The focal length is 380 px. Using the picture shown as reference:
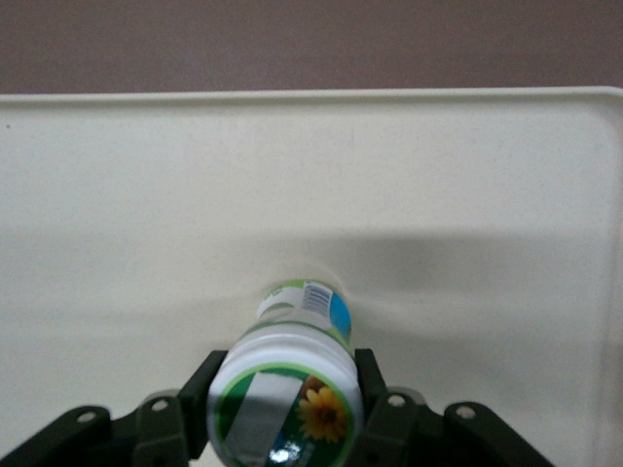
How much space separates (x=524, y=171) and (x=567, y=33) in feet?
0.229

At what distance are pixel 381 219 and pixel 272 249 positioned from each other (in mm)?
60

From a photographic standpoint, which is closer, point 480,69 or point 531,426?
point 480,69

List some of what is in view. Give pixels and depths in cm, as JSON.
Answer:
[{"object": "green gum", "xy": [293, 383], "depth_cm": 11.9}, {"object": "beige tray", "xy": [437, 195], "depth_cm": 19.6}]

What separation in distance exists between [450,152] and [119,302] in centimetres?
19.8

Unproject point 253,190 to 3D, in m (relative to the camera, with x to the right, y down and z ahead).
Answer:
(-0.033, -0.023, 0.199)

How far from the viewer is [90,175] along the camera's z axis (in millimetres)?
201

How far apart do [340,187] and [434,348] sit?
4.06 inches

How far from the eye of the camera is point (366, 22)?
0.613 ft

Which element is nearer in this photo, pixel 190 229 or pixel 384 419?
pixel 384 419

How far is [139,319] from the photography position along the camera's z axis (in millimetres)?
210

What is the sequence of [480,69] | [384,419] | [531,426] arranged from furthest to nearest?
[531,426] > [480,69] > [384,419]

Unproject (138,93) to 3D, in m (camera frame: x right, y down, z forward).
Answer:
(-0.093, -0.073, 0.194)

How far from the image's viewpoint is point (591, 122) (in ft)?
0.613

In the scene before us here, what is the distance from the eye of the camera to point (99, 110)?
19.6cm

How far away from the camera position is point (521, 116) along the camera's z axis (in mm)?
189

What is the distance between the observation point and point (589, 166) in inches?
7.49

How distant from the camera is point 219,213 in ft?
0.660
